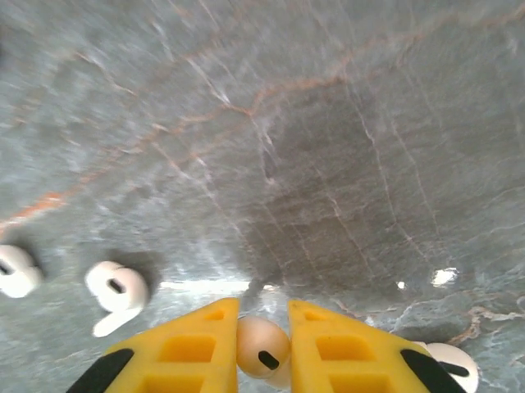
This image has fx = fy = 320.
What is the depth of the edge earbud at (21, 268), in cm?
12.7
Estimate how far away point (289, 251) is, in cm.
11.0
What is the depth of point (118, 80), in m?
0.109
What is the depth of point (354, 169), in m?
0.101
